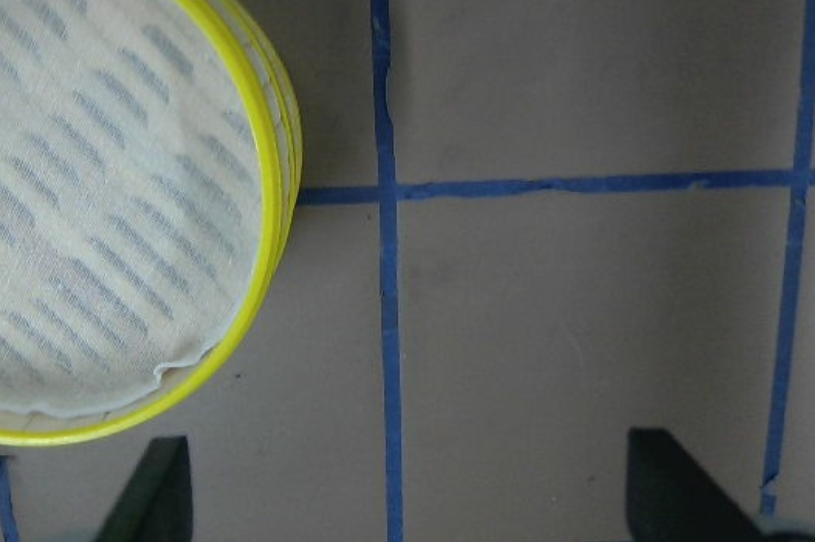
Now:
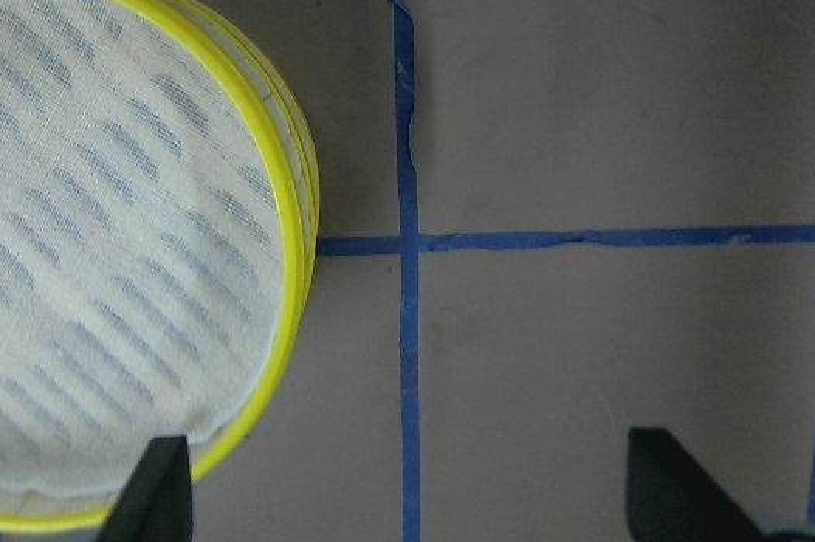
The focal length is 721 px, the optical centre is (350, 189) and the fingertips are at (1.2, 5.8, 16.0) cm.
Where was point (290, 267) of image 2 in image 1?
[268, 204]
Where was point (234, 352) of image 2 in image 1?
[221, 284]
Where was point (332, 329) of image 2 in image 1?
[315, 273]
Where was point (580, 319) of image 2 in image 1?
[549, 262]
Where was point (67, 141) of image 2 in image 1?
[63, 89]
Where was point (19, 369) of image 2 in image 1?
[23, 303]
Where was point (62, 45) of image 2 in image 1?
out of view
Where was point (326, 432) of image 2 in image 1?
[311, 371]
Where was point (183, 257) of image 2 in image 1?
[172, 197]
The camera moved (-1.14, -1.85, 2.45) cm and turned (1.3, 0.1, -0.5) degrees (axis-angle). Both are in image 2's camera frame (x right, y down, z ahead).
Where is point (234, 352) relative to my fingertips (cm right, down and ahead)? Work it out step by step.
Match in image 1: (221, 284)
Lens distortion: small
With the camera's turn undone = (221, 284) rotated by (-1.3, -0.1, 0.5) degrees = (218, 300)
Parallax in y = 300 − 352 = -52 px
Pixels from centre = 300 − 189 = 111 px
Depth = (focal length × move down − pixels from centre × move ahead) / parallax = (721 × (-1.85) − 111 × 2.45) / (-52) = (-1333.85 − 271.95) / (-52) = -1605.8 / (-52) = 30.9 cm
Right of the camera = (x − centre x) × depth / focal length = (234 − 350) × 30.9 / 721 = -5.0 cm
Down from the camera = (y − centre y) × depth / focal length = (352 − 189) × 30.9 / 721 = 7.0 cm
Offset = (right, down, depth) − fingertips = (-5.0, 7.0, 30.9) − (1.2, 5.8, 16.0) = (-6.2, 1.2, 14.9) cm
Would closing now pinch that exact spot? no
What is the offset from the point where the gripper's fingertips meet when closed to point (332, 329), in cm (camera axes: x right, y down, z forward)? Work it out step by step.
Match in image 1: (315, 273)
Lens distortion: small
With the camera's turn undone = (315, 273) rotated by (-1.3, -0.1, 0.5) degrees = (313, 289)
Parallax in y = 289 − 329 = -40 px
Pixels from centre = 289 − 189 = 100 px
Depth = (focal length × move down − pixels from centre × move ahead) / parallax = (721 × (-1.85) − 100 × 2.45) / (-40) = (-1333.85 − 245) / (-40) = -1578.85 / (-40) = 39.5 cm
Right of the camera = (x − centre x) × depth / focal length = (332 − 350) × 39.5 / 721 = -1.0 cm
Down from the camera = (y − centre y) × depth / focal length = (329 − 189) × 39.5 / 721 = 7.7 cm
Offset = (right, down, depth) − fingertips = (-1.0, 7.7, 39.5) − (1.2, 5.8, 16.0) = (-2.2, 1.9, 23.5) cm
Would closing now pinch that exact spot? no
